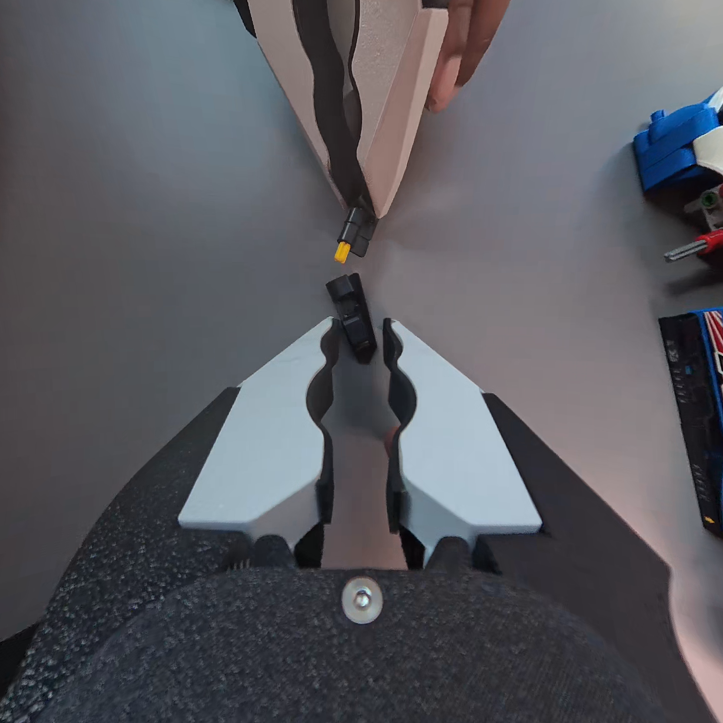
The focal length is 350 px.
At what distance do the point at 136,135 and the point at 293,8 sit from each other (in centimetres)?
9.2

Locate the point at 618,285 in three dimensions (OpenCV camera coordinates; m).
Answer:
(0.116, -0.034, 0.155)

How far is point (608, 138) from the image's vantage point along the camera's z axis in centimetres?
15.3

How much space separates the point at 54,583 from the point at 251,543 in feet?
0.532

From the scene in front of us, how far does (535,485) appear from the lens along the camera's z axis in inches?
2.76

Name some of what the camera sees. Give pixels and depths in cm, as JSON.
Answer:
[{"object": "smooth grey desk", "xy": [128, 208], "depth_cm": 15.3}]

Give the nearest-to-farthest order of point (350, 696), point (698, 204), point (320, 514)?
point (350, 696) < point (320, 514) < point (698, 204)

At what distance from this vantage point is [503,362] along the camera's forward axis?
0.156 metres

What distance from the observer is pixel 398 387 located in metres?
0.107

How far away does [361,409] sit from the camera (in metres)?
0.157

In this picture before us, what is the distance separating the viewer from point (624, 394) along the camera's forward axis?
0.514 ft

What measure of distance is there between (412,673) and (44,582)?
19.4cm

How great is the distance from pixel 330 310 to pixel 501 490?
10.7 cm

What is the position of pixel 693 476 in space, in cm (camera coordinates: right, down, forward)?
(15.0, 5.2, 15.7)

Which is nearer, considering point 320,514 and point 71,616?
point 71,616

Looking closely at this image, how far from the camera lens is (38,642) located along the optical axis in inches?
1.99

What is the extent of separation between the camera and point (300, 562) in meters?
0.158

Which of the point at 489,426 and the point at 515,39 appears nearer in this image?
the point at 489,426
